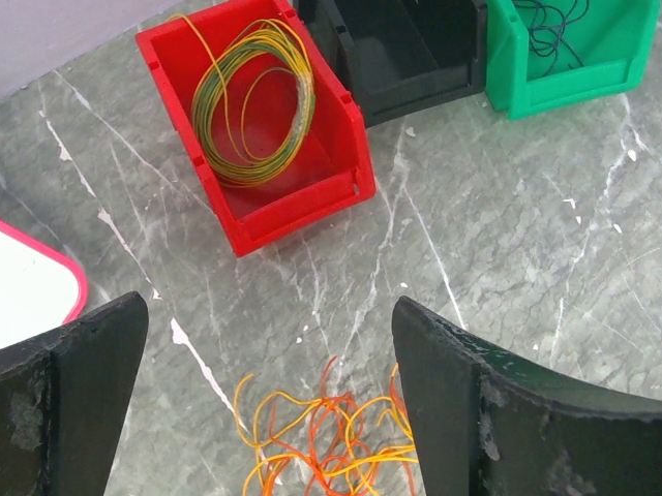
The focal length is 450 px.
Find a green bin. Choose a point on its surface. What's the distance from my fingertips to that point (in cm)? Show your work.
Where the fingertips would meet: pixel (267, 303), depth ≈ 14.9 cm
Green bin: pixel (533, 85), depth ≈ 35.9 cm
Ahead = object depth − fingertip depth = 35.9 − 14.9 = 21.0 cm
Right of the fingertips ≈ 20.7 cm
Down from the fingertips ≈ -15.2 cm
Distance = √(ahead² + right² + down²) = √(21.0² + 20.7² + (-15.2)²) = 33.2 cm
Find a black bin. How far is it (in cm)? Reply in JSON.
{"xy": [401, 47], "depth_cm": 42.3}
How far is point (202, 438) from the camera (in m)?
0.318
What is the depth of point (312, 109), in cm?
32.8
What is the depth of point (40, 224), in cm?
37.2
